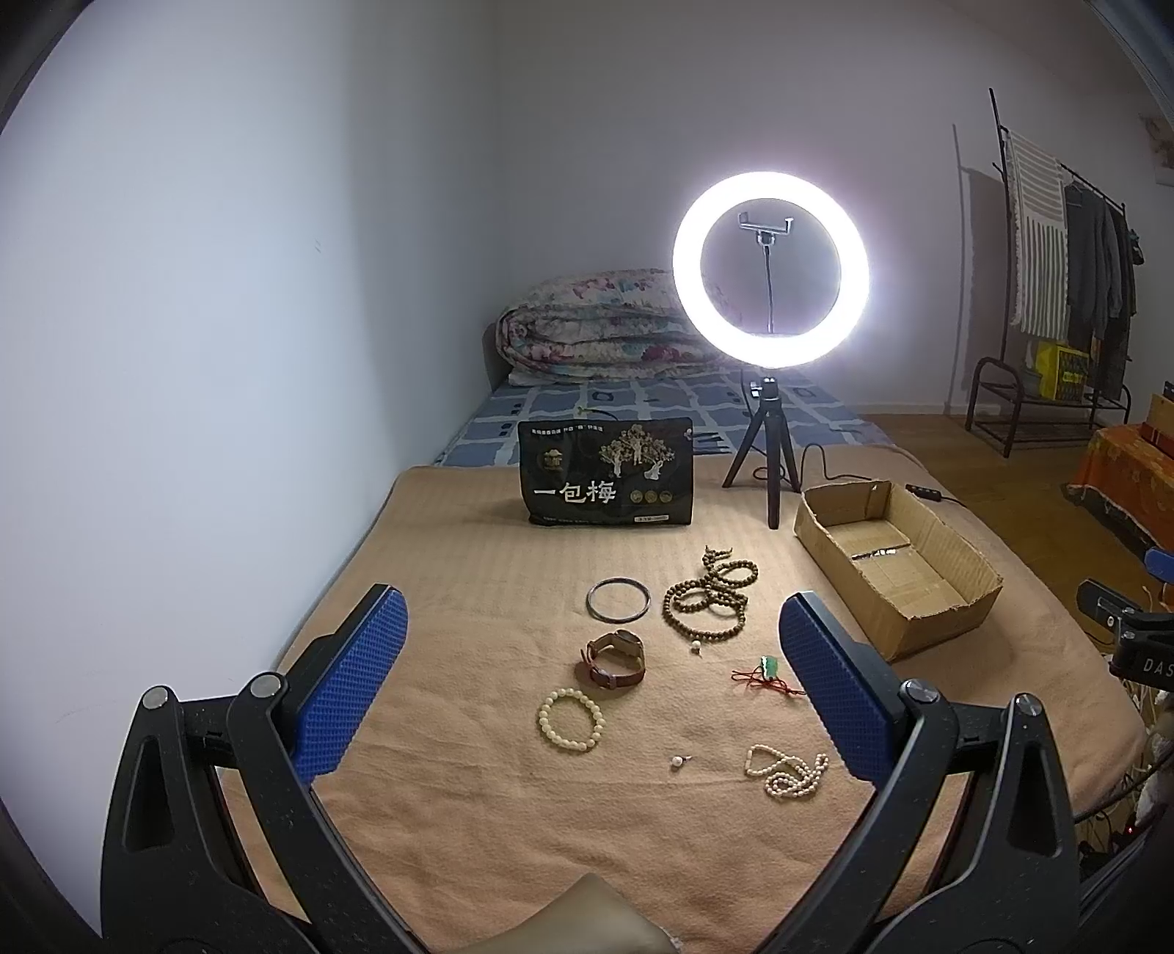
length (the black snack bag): 24 centimetres
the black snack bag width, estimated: 15 centimetres
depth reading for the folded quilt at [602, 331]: 132 centimetres
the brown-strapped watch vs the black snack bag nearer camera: the brown-strapped watch
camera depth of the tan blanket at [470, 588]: 52 centimetres
